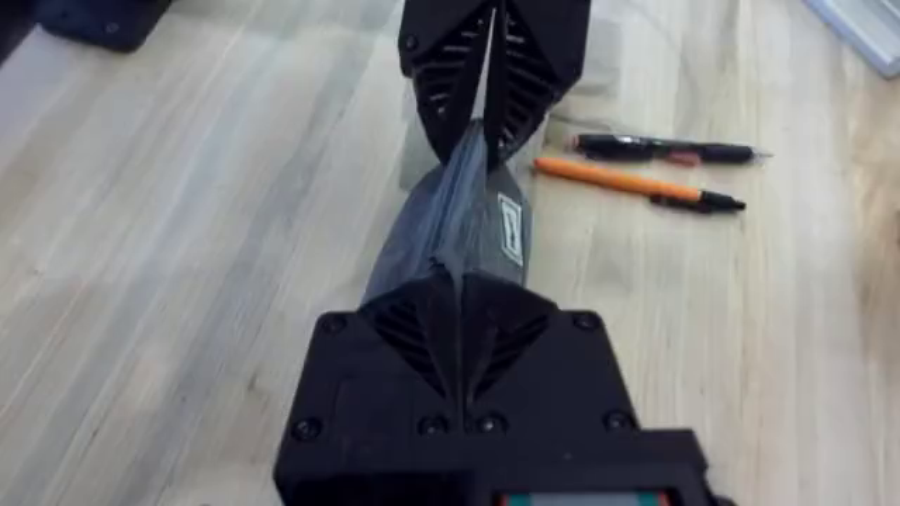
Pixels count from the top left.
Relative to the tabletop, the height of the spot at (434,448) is 0.200 metres.
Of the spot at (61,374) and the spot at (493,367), the spot at (493,367) is higher.
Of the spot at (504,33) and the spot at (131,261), the spot at (131,261) is lower.
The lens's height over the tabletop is 0.290 metres.
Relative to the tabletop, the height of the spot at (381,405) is 0.191 metres.
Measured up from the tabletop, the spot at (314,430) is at 0.193 metres.
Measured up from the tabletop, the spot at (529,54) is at 0.112 metres.
